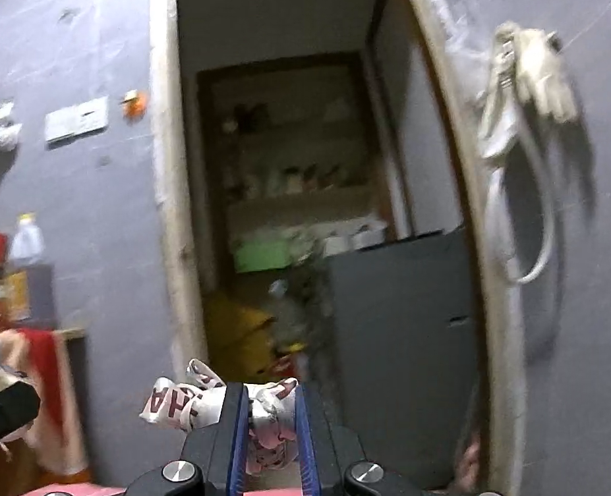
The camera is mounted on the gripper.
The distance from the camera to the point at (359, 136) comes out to 221 centimeters.
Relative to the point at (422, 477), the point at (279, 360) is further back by 61 centimeters.
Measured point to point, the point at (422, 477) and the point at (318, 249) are 122 centimeters apart.
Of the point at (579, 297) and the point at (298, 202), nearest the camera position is the point at (579, 297).
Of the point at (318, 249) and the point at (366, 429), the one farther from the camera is the point at (318, 249).
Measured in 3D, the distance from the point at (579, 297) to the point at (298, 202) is 163 centimeters.
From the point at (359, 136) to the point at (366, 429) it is 159 centimeters.
